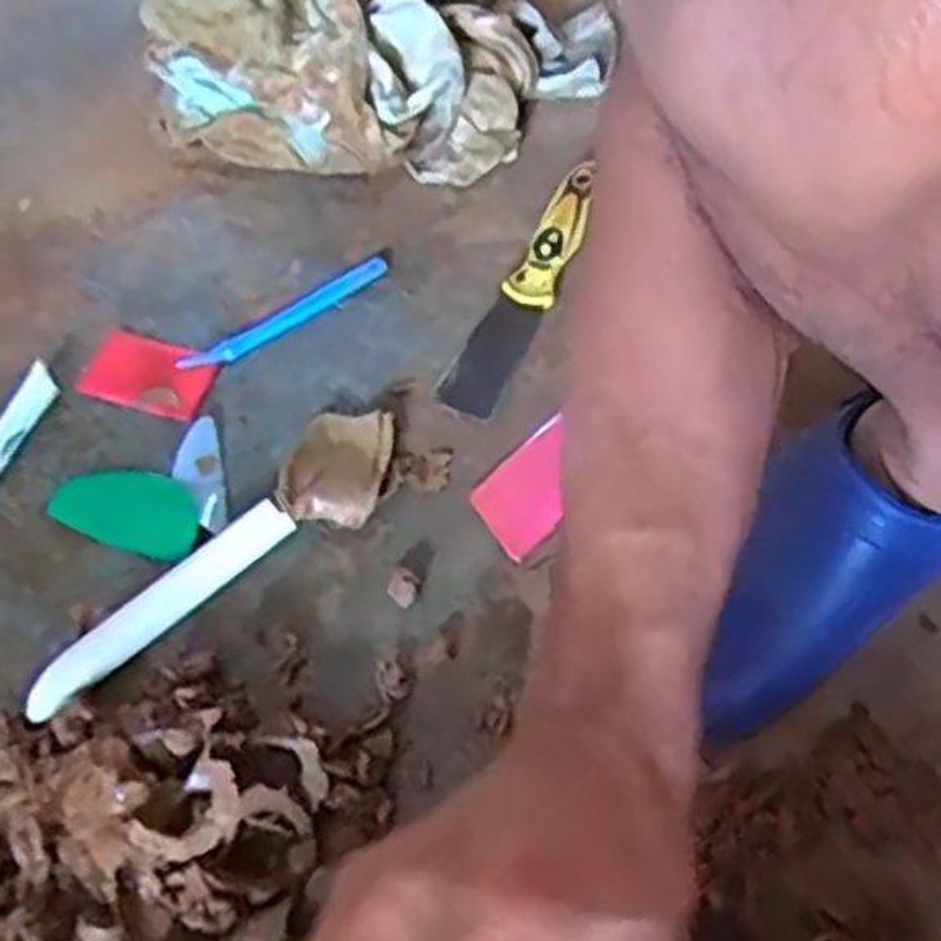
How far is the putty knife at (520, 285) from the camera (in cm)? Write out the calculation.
Edges: (595, 164), (454, 410)
True size parallel to the image plane: about 16.9 cm
Apparent size = sqrt((595 - 454)^2 + (410 - 164)^2) = 284 px
Focal length: about 1100 px
Distance = focal length * true size / apparent size = 1100 * 16.9 / 284 = 65.5 cm
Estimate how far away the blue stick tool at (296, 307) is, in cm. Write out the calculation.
Edges: (183, 369), (388, 258)
True size parallel to the image plane: about 14.1 cm
Apparent size = sqrt((388 - 183)^2 + (369 - 258)^2) = 233 px
Distance = focal length * true size / apparent size = 1100 * 14.1 / 233 = 66.6 cm
